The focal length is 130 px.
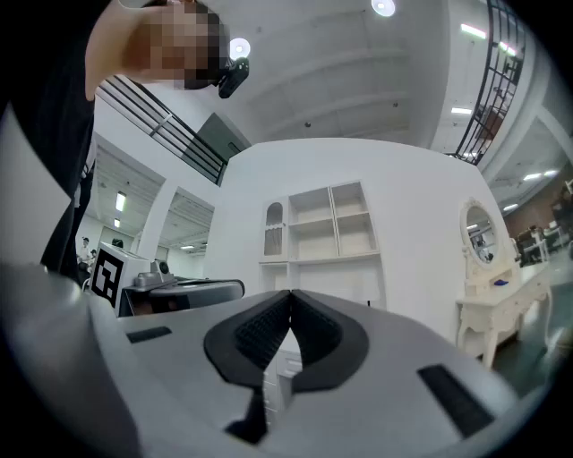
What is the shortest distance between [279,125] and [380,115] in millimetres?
3582

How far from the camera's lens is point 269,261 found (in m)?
1.089

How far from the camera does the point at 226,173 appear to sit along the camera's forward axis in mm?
2559

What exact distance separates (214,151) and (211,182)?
0.896 m

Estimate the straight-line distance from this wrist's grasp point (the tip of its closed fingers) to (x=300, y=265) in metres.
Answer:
1.141

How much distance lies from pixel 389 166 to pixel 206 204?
109.21 inches

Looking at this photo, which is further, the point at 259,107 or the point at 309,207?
the point at 259,107

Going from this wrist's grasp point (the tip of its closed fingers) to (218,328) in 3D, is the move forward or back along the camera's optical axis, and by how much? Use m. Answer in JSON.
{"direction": "back", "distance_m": 0.057}

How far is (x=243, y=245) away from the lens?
1608 mm

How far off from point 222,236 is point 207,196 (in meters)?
0.892

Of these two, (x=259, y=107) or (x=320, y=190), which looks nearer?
(x=320, y=190)

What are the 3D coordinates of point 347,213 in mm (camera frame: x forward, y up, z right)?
(1230, 124, 558)

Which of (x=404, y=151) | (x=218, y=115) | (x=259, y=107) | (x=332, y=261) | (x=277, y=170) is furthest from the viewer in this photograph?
(x=259, y=107)

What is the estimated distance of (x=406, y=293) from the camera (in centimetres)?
77.7

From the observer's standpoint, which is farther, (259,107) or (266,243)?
(259,107)

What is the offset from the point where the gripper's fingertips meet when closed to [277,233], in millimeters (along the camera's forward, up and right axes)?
(1055, -14, -94)

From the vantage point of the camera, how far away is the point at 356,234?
1.115m

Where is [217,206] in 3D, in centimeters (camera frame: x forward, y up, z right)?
(224.5, 36.1, -130.7)

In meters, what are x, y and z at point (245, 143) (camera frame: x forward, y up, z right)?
(3.922, 2.729, -1.446)

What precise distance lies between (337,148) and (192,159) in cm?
268.4

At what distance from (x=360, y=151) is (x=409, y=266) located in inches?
53.88

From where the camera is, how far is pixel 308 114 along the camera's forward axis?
3809 millimetres

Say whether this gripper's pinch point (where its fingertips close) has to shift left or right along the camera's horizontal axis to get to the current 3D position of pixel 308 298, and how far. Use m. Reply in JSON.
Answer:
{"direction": "right", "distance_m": 0.021}

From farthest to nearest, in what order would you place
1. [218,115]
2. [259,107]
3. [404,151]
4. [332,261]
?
[259,107] → [218,115] → [404,151] → [332,261]

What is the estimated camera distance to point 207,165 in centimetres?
251.6

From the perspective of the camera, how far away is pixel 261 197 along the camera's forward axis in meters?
1.795

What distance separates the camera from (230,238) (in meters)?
1.769
